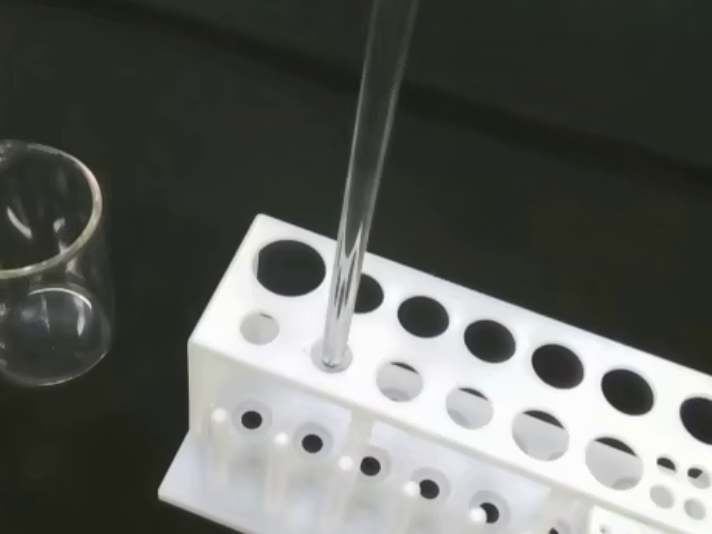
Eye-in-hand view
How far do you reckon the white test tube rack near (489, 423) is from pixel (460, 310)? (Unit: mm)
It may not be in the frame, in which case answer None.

Around 52 mm

